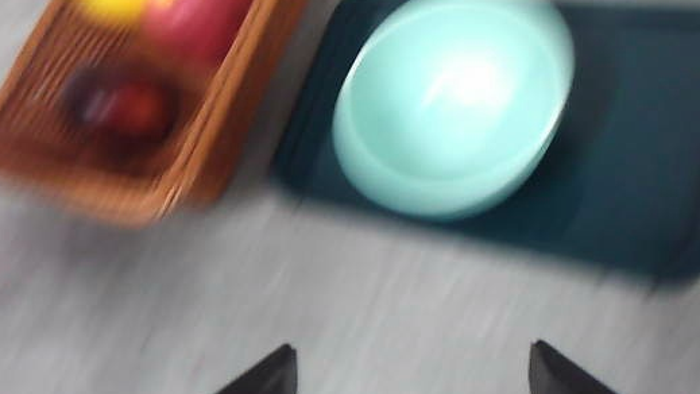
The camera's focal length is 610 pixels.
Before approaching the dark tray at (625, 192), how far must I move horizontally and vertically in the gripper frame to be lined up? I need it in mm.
Right: 114 millimetres; down: 33 millimetres.
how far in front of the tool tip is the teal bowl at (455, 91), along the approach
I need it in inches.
10.7 inches.
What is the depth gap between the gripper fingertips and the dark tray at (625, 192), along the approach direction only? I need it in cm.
20.2 centimetres.
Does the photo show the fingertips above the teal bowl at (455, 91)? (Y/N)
N.
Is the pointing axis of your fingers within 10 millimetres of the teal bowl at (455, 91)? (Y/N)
N.
